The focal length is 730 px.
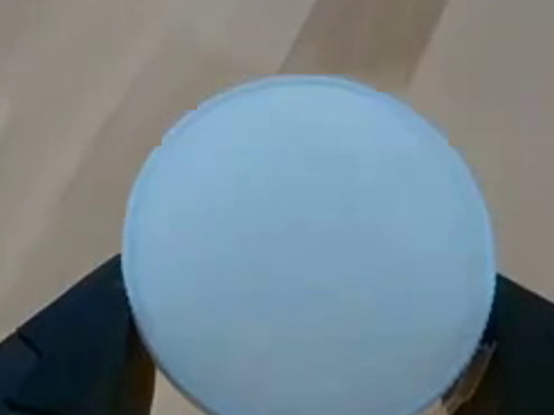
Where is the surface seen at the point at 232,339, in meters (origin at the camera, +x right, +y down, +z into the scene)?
(-0.005, 0.015, 0.085)

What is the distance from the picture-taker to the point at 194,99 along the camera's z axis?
27.2cm

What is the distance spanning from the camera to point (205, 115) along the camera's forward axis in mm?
91

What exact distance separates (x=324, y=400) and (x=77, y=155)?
0.198 meters

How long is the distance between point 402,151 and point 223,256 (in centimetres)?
2.6

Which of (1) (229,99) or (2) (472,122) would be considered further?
(2) (472,122)

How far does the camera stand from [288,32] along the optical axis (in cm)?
28.4

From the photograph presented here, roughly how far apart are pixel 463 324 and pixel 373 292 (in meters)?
0.011

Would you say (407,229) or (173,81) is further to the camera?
(173,81)

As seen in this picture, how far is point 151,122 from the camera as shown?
0.880 feet

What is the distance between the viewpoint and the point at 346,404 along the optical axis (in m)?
0.085

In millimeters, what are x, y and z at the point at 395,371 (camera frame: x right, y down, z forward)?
(13, 19, 85)

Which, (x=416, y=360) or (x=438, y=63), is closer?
(x=416, y=360)

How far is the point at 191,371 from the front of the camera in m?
0.085

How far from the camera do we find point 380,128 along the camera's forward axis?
9.2cm

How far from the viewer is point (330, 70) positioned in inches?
10.99

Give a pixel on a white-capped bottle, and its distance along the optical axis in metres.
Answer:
(306,252), 0.088 metres

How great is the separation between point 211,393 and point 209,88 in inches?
7.95
